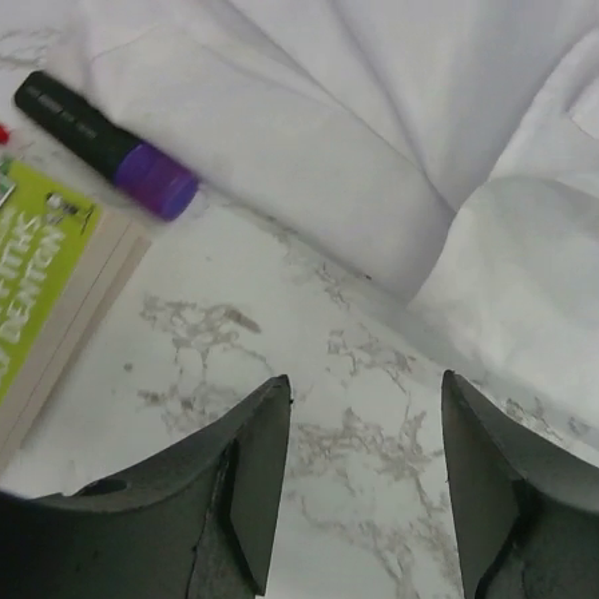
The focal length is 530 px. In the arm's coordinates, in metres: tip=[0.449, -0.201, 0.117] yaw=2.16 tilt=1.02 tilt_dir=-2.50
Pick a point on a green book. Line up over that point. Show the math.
Green book: at (34, 261)
Going straight down, the gripper lands at: (385, 390)
Error right in the picture ≈ -0.136 m
Error up in the picture ≈ 0.051 m
Picture right, in the arm's axes = (cos(yaw), sin(yaw)) = (cos(2.16), sin(2.16)) = (-0.556, 0.831)
Picture up, in the arm's axes = (-sin(yaw), cos(yaw)) = (-0.831, -0.556)
Move = error right × picture right + error up × picture up = -0.136 × (-0.556, 0.831) + 0.051 × (-0.831, -0.556) = (0.033, -0.141) m
Target = tip + move = (0.449, -0.201) + (0.033, -0.141) = (0.482, -0.342) m
Length of the move = √(0.033² + (-0.141)²) = 0.145 m
Lined up before the move (within 0.02 m)? 0.145 ≥ 0.02, so no
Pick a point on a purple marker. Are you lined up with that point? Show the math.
Purple marker: at (131, 163)
Going straight down, the gripper lands at: (385, 390)
Error right in the picture ≈ -0.118 m
Error up in the picture ≈ 0.108 m
Picture right, in the arm's axes = (cos(yaw), sin(yaw)) = (cos(2.16), sin(2.16)) = (-0.556, 0.831)
Picture up, in the arm's axes = (-sin(yaw), cos(yaw)) = (-0.831, -0.556)
Move = error right × picture right + error up × picture up = -0.118 × (-0.556, 0.831) + 0.108 × (-0.831, -0.556) = (-0.024, -0.158) m
Target = tip + move = (0.449, -0.201) + (-0.024, -0.158) = (0.425, -0.359) m
Length of the move = √((-0.024)² + (-0.158)²) = 0.160 m
Lined up (within 0.02 m)? 0.160 ≥ 0.02, so no
